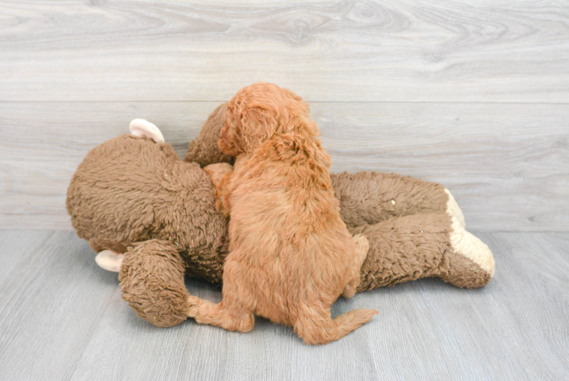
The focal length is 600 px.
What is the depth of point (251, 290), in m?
0.735
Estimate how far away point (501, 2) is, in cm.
86.1
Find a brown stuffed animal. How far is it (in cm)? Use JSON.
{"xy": [194, 235], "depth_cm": 79.3}
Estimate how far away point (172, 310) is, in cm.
74.8
